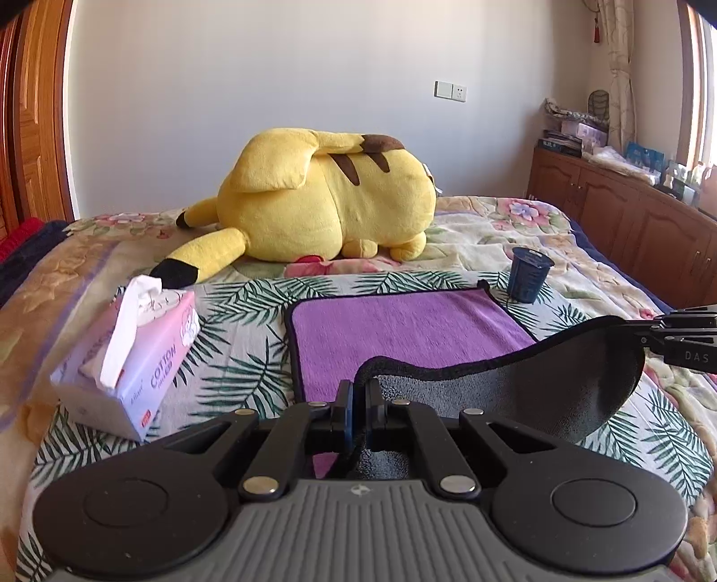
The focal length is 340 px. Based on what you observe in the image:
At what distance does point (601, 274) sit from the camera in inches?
24.41

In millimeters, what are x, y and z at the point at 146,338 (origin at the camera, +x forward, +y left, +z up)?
(230, 175, -23)

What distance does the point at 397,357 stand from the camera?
31.7 cm

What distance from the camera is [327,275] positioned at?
17.98 inches

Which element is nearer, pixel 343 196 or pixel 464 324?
pixel 464 324

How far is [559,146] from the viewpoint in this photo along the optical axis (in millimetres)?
1356

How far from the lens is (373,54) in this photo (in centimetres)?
114.7

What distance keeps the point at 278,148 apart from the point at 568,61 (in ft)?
6.388

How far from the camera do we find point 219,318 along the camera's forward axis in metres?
0.343

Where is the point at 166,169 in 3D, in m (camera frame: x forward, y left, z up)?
(1.220, 0.881, 0.639)

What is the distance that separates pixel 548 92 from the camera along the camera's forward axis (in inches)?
52.72

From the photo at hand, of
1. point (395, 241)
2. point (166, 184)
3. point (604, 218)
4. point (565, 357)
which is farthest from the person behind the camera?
point (166, 184)

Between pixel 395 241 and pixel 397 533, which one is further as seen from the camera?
pixel 395 241

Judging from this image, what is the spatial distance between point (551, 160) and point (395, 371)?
1.779 metres

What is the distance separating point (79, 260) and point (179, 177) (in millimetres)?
1039

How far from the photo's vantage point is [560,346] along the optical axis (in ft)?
0.681

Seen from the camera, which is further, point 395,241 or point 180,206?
point 180,206

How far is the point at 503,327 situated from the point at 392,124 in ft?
4.289

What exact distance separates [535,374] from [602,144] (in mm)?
1762

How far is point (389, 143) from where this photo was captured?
0.517 meters

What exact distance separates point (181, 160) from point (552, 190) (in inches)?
71.60

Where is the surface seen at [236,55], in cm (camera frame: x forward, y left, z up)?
(102.4, 53.0, 107.5)

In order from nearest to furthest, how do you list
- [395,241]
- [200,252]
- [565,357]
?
[565,357] < [200,252] < [395,241]
